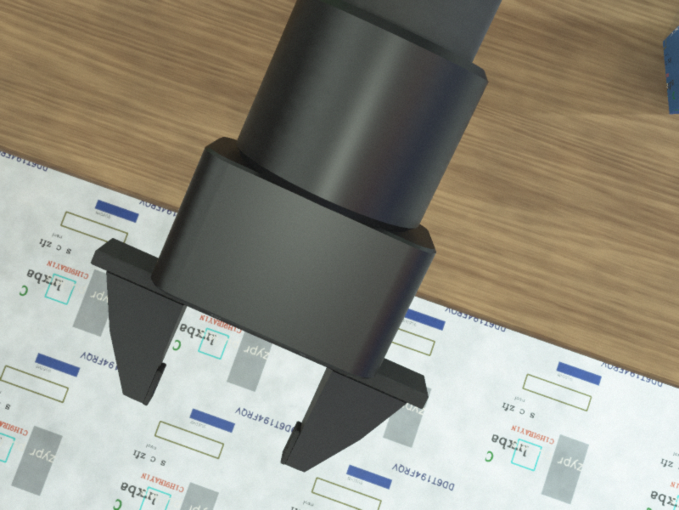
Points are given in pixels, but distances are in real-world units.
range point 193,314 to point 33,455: 14 inches.
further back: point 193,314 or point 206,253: Point 193,314.
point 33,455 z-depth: 59 inches.
